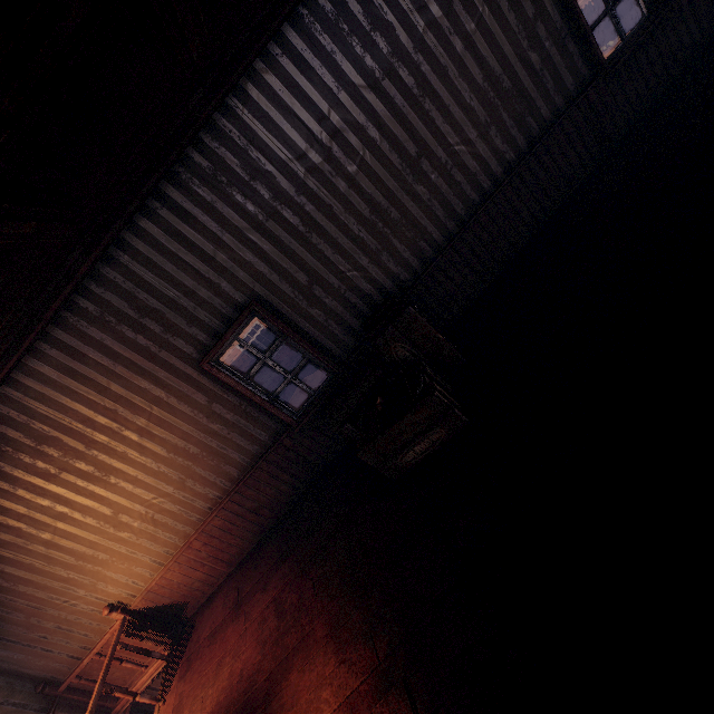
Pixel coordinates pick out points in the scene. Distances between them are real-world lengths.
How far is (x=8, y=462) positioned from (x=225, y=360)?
10783 millimetres

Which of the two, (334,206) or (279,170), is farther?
(334,206)

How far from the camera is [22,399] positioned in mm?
4055

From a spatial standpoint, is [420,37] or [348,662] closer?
[348,662]

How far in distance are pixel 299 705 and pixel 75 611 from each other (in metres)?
4.00

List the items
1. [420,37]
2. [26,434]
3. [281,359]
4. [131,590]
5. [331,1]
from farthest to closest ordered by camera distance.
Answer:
[281,359]
[131,590]
[26,434]
[420,37]
[331,1]

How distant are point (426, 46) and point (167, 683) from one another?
28.3 feet

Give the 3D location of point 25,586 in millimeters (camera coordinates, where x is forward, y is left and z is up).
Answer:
(4758, 4423, -3055)

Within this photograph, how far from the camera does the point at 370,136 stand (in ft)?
13.4

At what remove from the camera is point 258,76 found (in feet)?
12.0

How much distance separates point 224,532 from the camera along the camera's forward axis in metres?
5.21

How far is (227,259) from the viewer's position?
4117 mm

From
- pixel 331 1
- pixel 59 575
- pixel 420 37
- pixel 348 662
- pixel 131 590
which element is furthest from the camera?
pixel 131 590

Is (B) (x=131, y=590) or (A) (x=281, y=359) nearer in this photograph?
(B) (x=131, y=590)

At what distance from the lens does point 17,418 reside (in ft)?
13.5

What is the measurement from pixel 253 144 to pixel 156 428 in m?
3.57

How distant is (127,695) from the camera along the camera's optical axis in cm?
446

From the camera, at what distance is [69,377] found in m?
4.10

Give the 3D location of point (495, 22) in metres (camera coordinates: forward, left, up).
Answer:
(4.04, -1.57, 3.78)

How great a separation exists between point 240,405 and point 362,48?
4330mm

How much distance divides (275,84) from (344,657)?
554cm

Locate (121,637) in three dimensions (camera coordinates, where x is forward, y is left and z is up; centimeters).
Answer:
(534, 353, -419)

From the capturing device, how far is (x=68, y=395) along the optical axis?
13.6ft
